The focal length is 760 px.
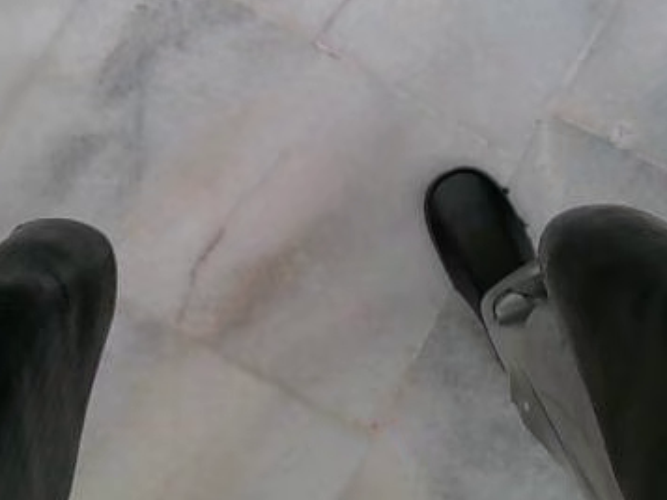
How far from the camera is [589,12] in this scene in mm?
601

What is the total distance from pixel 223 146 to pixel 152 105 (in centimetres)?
7.0

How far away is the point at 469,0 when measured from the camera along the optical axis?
60.3cm

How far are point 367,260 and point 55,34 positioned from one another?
32.6 centimetres

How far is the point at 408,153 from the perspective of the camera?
62.5 cm

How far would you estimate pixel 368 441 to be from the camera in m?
0.666

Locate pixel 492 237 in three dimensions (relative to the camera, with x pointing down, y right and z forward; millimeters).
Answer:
(-9, 120, 589)

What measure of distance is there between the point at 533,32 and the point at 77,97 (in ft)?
1.243

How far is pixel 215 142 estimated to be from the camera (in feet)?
2.078

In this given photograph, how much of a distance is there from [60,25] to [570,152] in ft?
1.423

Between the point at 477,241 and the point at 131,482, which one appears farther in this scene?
the point at 131,482

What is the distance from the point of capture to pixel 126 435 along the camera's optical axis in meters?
0.681

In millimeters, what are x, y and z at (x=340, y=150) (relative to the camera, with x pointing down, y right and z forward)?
(-82, 6, 627)

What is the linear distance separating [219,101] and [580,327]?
562 mm

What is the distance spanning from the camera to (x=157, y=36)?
62.2 cm

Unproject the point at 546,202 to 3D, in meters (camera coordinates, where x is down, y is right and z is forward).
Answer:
(-0.038, 0.171, 0.626)

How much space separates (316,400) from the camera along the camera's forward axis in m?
0.663

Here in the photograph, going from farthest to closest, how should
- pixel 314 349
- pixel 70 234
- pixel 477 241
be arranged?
pixel 314 349 > pixel 477 241 > pixel 70 234

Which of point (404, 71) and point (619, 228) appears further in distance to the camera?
point (404, 71)

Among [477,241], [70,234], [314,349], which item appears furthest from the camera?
[314,349]

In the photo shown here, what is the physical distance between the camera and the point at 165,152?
2.093 ft

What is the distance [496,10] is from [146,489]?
0.507 meters

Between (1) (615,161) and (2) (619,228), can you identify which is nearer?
(2) (619,228)
